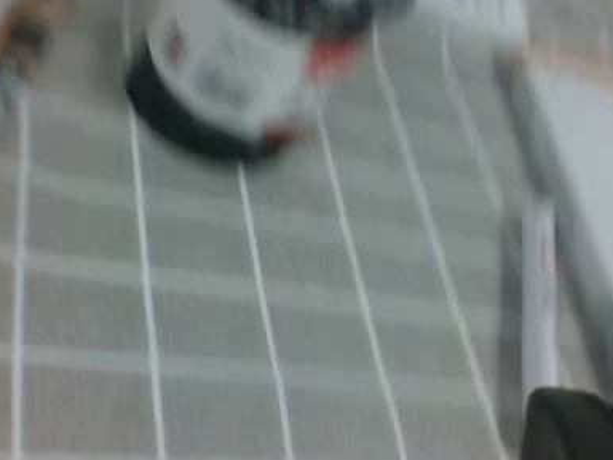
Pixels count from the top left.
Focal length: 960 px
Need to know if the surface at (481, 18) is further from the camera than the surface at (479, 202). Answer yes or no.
yes
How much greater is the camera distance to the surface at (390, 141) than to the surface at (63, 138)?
96mm
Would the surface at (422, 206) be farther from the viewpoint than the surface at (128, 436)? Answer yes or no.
yes
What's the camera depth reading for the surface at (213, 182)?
395mm
